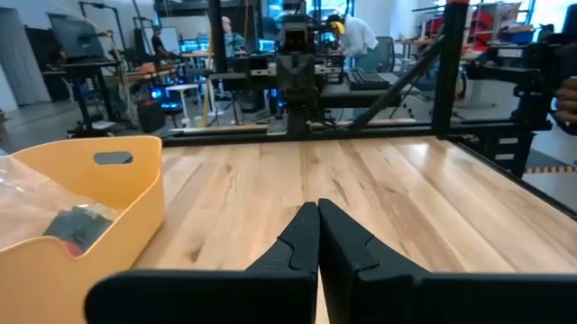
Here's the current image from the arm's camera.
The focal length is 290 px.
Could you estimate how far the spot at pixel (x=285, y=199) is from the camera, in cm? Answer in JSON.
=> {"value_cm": 49.6}
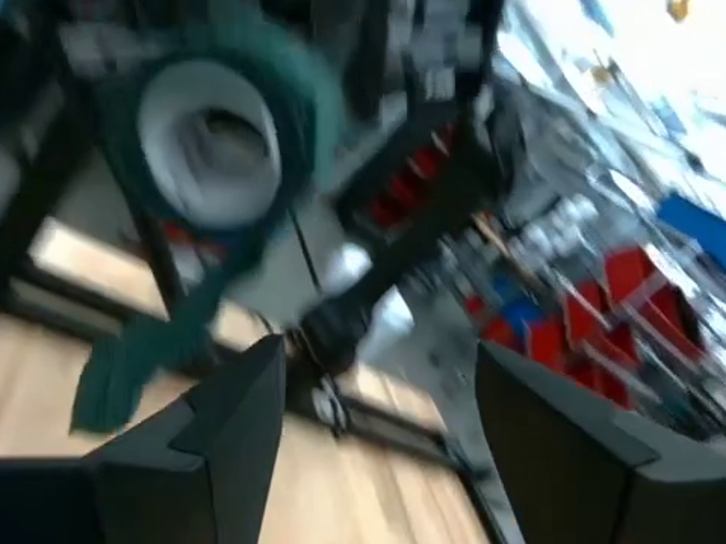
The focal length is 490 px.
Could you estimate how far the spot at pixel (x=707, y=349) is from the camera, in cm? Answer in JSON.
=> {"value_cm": 320.4}
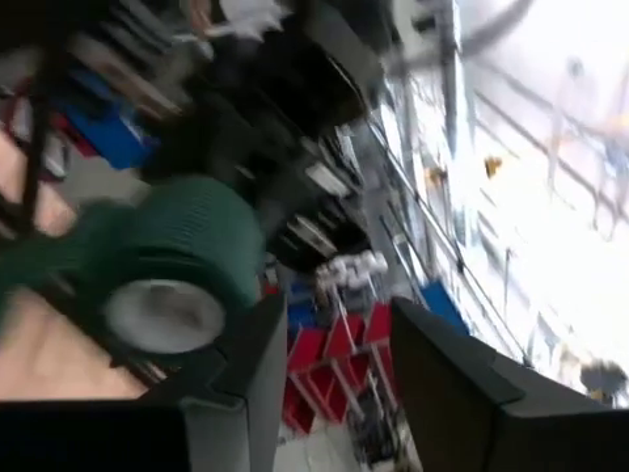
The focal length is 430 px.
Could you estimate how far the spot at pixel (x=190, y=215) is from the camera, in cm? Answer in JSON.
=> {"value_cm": 12.9}
